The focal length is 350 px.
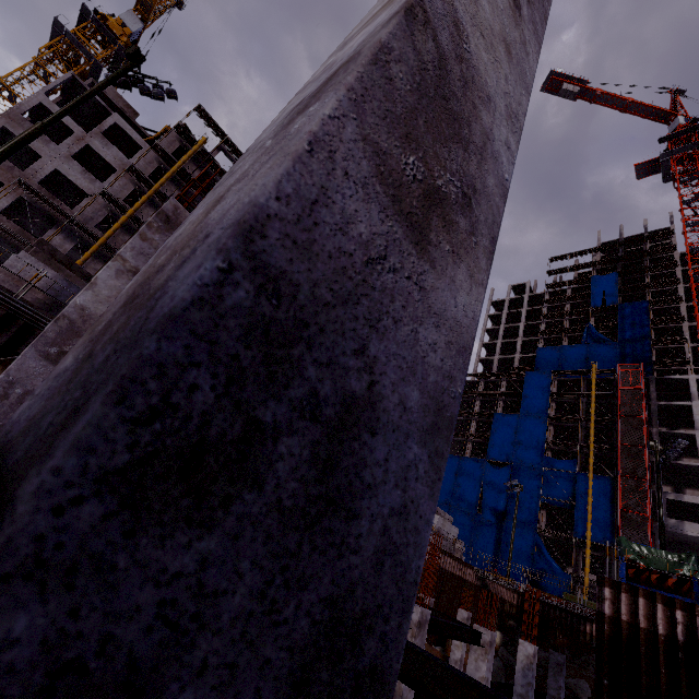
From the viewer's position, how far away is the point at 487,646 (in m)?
11.7

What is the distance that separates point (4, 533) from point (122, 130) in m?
47.2

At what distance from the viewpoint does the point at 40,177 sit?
30.1 metres

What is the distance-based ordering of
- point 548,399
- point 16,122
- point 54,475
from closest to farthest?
point 54,475, point 16,122, point 548,399

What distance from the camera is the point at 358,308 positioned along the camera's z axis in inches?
22.5

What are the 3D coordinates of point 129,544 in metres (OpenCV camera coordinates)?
(-0.20, 0.18, 0.32)

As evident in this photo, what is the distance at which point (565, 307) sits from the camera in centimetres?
6606

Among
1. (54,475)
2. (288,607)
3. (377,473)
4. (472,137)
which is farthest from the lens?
(472,137)

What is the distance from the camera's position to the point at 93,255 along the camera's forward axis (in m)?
32.4

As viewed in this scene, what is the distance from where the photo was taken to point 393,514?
59cm

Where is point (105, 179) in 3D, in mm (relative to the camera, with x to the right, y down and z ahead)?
(-25864, -17995, 37031)

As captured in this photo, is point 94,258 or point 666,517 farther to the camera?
point 666,517

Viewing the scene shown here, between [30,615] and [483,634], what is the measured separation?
15.6m

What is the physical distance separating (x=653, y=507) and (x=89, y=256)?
68.1 metres

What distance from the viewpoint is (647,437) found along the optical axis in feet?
143

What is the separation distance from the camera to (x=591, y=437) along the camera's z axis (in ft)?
153

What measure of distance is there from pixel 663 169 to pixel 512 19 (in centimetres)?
7923

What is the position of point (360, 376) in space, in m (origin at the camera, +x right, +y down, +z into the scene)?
(0.02, 0.04, 0.56)

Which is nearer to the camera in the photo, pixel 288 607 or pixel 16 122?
pixel 288 607

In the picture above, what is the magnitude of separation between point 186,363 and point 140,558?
184 millimetres

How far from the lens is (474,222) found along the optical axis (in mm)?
945

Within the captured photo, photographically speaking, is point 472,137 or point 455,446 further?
point 455,446

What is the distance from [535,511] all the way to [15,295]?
54682 mm
